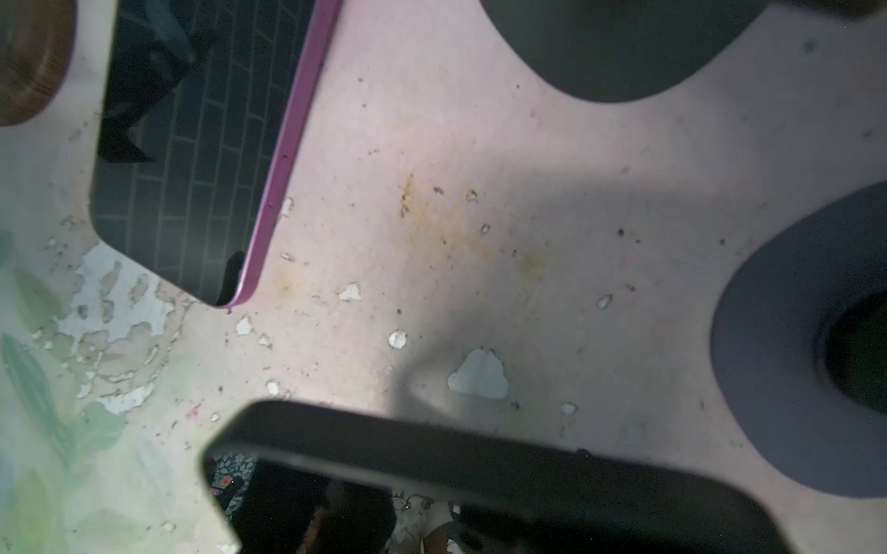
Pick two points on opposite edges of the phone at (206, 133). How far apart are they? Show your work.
True span ≈ 7.1 cm
Edges: (103, 105), (294, 157)
Apparent span = √((294 - 103)² + (157 - 105)²) = 198 px
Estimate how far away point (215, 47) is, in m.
0.099
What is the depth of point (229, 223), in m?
0.109
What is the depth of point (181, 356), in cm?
13.1
